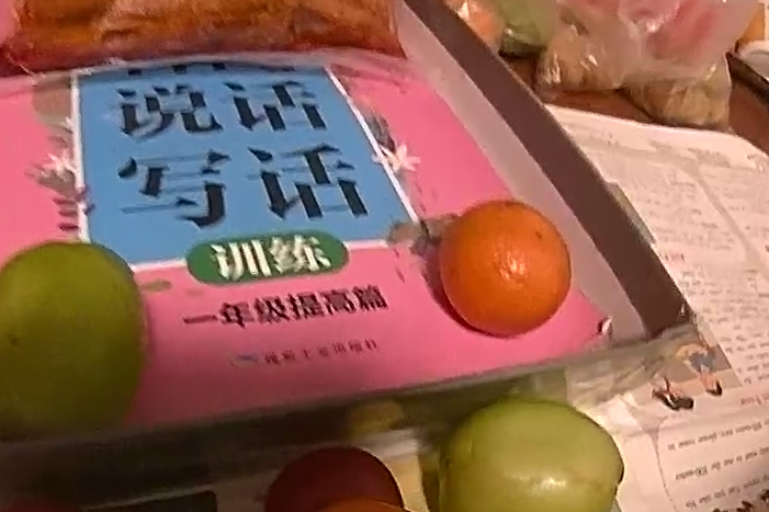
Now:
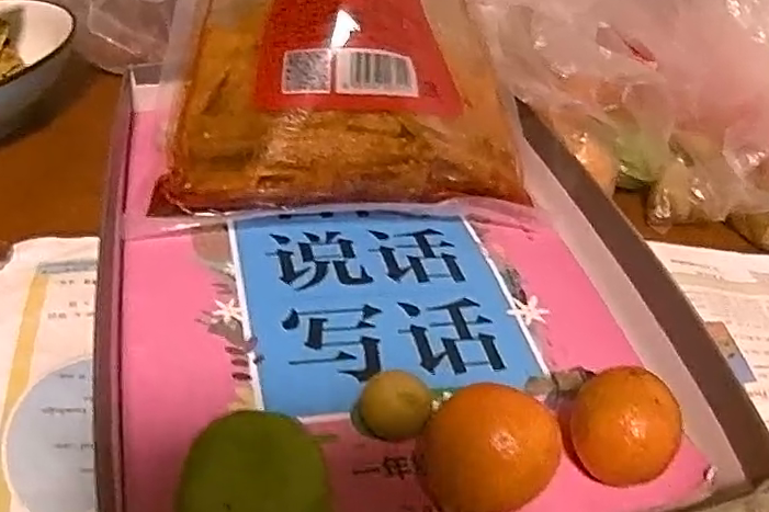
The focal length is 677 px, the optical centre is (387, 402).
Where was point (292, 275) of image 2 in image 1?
[134, 126]
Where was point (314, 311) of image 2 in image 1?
[154, 160]
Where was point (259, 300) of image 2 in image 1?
[95, 152]
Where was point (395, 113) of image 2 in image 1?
out of view
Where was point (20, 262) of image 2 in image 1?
out of view
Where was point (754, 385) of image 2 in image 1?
[654, 246]
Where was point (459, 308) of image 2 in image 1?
[317, 154]
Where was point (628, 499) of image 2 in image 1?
[508, 350]
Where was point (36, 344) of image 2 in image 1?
out of view
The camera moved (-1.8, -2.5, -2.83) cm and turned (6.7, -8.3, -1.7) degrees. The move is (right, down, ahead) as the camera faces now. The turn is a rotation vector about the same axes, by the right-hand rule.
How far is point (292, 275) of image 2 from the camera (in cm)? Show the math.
In image 1: (134, 126)
Lens distortion: too large to triangulate
Depth by eye: about 27.4 cm
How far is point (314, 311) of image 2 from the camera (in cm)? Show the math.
In image 1: (154, 160)
Lens distortion: too large to triangulate
Depth by eye: about 26.3 cm
